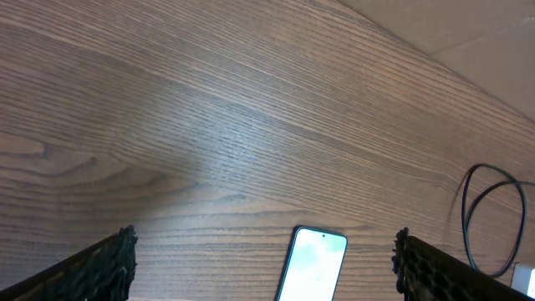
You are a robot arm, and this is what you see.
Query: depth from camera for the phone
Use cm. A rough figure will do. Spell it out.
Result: Thirty-two centimetres.
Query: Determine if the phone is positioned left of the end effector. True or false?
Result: False.
